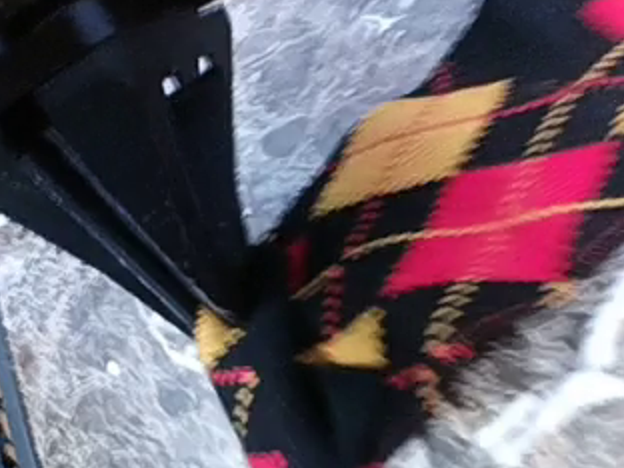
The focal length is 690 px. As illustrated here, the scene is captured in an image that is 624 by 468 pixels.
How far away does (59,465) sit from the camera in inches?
7.72

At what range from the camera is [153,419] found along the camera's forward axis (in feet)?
0.60

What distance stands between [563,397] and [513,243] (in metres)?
0.03

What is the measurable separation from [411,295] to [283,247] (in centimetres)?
4.6

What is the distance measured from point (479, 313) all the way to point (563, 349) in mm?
19

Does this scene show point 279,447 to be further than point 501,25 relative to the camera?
No

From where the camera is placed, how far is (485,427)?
0.13 m

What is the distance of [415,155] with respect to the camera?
0.548 feet

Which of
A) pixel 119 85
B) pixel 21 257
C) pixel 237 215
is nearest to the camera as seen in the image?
pixel 119 85

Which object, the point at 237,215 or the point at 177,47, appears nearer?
the point at 177,47

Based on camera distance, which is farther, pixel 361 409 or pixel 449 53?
pixel 449 53

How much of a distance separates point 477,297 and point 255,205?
8.7 cm

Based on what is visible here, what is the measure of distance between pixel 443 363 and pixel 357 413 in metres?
0.02

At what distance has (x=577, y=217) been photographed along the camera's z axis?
136mm

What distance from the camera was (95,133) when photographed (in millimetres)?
127

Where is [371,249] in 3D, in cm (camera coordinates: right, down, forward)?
(1.4, 0.3, 15.7)

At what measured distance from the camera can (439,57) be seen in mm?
195

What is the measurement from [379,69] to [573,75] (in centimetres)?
6.7

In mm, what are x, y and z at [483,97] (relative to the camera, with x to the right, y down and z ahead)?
(42, -35, 167)

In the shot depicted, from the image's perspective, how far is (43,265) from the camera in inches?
10.29

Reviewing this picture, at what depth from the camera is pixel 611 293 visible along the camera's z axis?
5.10 inches

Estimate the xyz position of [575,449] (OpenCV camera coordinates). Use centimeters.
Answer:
(4.9, 3.9, 11.7)

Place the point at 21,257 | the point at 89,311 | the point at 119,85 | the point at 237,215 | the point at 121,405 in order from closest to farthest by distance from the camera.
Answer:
the point at 119,85 < the point at 237,215 < the point at 121,405 < the point at 89,311 < the point at 21,257
